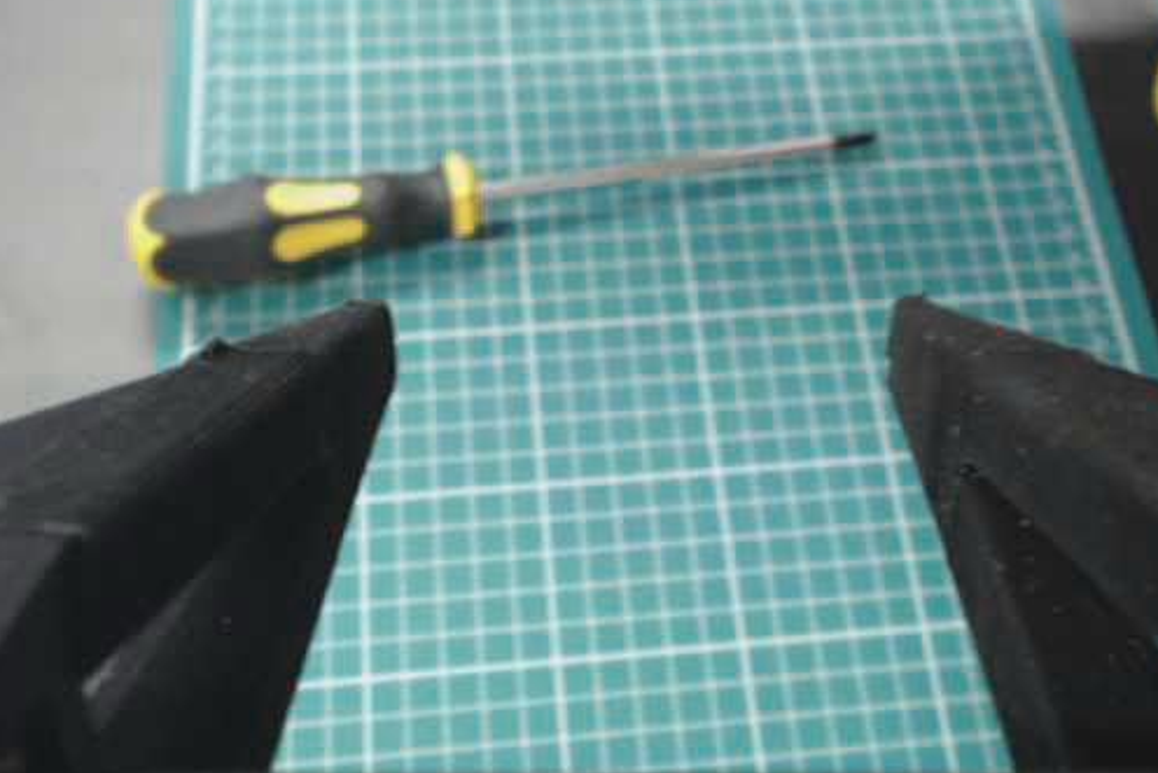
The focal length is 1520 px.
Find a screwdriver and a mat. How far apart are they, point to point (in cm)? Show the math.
Screwdriver: at (379, 206), depth ≈ 41.8 cm
Mat: at (647, 498), depth ≈ 41.1 cm
Difference across the image ≈ 10.8 cm
Depth difference = 41.8 - 41.1 = 0.7 cm
Distance = √(difference across the image² + depth difference²) = √(10.8² + 0.7²) = 10.8 cm
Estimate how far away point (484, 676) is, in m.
0.385
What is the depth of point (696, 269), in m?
0.446
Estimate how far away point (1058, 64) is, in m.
0.490
